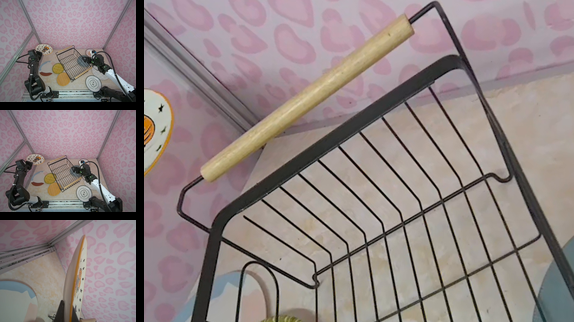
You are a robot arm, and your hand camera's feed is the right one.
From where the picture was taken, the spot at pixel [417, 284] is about 44.6 centimetres away.
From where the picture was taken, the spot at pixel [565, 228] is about 38.1 centimetres away.
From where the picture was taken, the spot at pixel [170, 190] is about 80.8 centimetres away.
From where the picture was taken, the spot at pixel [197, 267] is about 82.6 centimetres away.
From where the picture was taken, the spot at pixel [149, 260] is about 76.7 centimetres away.
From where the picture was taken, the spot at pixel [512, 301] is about 36.9 centimetres away.
